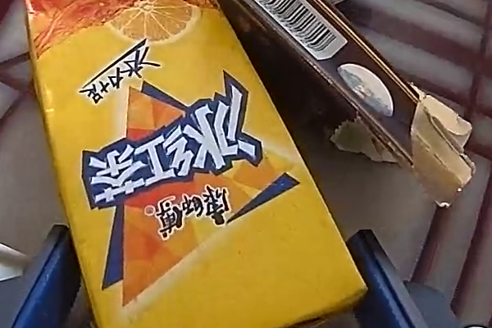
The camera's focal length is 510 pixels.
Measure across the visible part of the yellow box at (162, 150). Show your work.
True size ≈ 5.3 cm
Opposite edges: (59, 186), (276, 111)
Apparent size = sqrt((276 - 59)^2 + (186 - 111)^2) = 230 px
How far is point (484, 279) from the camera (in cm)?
12.9
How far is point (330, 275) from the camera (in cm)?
9.7
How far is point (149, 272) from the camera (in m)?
0.098
